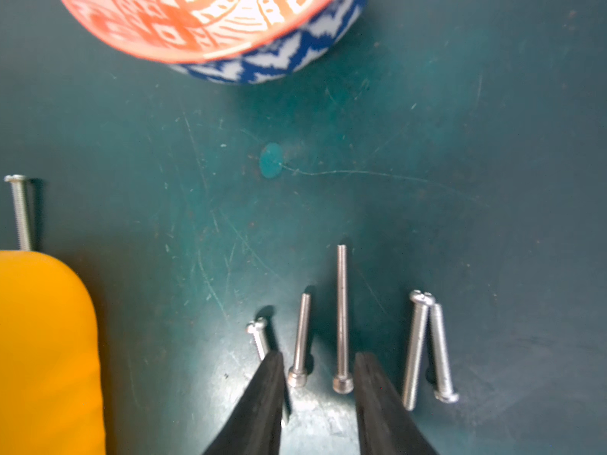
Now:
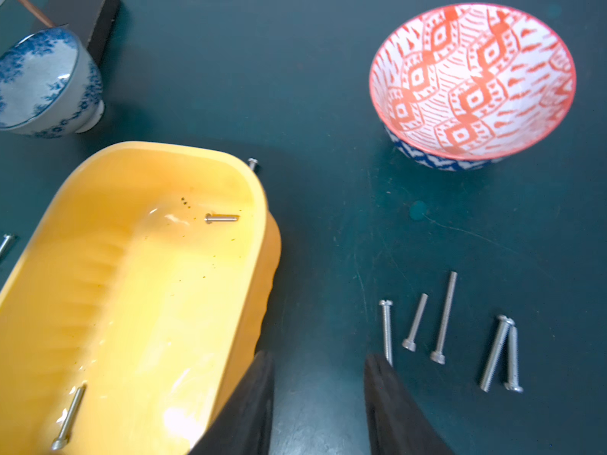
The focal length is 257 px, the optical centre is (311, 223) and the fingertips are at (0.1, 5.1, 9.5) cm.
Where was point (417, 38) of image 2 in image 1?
out of view
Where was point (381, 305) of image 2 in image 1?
[251, 332]
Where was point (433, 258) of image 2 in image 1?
[309, 231]
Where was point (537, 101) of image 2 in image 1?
out of view
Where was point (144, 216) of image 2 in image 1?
out of view
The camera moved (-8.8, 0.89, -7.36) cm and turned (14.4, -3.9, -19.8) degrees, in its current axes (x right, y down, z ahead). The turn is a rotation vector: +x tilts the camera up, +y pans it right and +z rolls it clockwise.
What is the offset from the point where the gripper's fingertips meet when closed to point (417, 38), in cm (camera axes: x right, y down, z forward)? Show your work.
Same point in image 1: out of view, so can't triangulate
Estimated depth ≈ 19.3 cm
Right of the camera ≈ 8.0 cm
Down from the camera ≈ -13.0 cm
Offset = (right, down, depth) − fingertips = (8.0, -13.0, 19.3) − (0.1, 5.1, 9.5) = (7.9, -18.1, 9.8) cm
Between the fingers? no
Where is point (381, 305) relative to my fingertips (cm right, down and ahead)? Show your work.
Same point in image 1: (251, 332)
Lens distortion: small
Corrected for the turn = (251, 332) rotated by (-14.4, 3.9, 19.8) degrees = (213, 385)
Shift in x = 213 − 381 = -168 px
Pixels from centre = 213 − 311 = -98 px
Depth = (focal length × move right − pixels from centre × move ahead) ÷ shift = (257 × (-8.8) − (-98) × (-7.36)) ÷ (-168) = (-2261.6 − 721.28) ÷ (-168) = -2982.88 ÷ (-168) = 17.8 cm
Right of the camera ≈ 4.8 cm
Down from the camera ≈ 5.3 cm
Offset = (right, down, depth) − fingertips = (4.8, 5.3, 17.8) − (0.1, 5.1, 9.5) = (4.7, 0.2, 8.3) cm
Between the fingers? no
